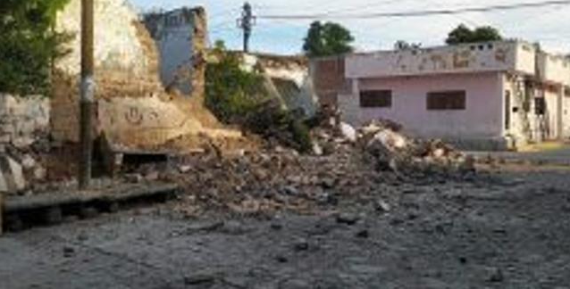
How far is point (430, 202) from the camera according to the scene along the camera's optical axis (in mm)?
12906

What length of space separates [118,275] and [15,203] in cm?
333

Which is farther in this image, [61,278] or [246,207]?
[246,207]

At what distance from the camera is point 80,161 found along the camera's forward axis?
12.1 metres

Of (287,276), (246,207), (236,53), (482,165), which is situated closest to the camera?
(287,276)

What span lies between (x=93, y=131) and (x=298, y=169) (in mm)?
3787

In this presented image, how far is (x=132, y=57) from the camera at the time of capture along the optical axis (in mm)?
17417

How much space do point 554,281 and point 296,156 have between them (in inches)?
381

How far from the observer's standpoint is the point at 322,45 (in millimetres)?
61292

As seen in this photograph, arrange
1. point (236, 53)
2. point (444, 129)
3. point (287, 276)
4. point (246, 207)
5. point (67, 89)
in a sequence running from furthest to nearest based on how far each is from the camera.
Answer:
point (444, 129)
point (236, 53)
point (67, 89)
point (246, 207)
point (287, 276)

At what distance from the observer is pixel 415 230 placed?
33.8ft

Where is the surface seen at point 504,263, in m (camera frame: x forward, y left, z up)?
(8.29, -2.16, -1.17)

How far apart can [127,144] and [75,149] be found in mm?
1013

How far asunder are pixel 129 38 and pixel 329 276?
10.9 metres

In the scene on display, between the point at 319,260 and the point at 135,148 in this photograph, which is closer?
the point at 319,260

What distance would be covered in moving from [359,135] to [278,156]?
15.6 ft

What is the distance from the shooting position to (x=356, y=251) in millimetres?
8852

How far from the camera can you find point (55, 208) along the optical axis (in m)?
11.2

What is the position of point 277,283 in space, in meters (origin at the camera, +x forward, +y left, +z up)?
(7.45, 0.07, -1.23)

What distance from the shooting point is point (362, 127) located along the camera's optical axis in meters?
22.1

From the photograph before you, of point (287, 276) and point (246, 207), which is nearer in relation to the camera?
point (287, 276)

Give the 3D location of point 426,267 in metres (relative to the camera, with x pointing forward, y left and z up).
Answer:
(8.15, -1.37, -1.19)

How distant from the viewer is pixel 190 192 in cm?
1325
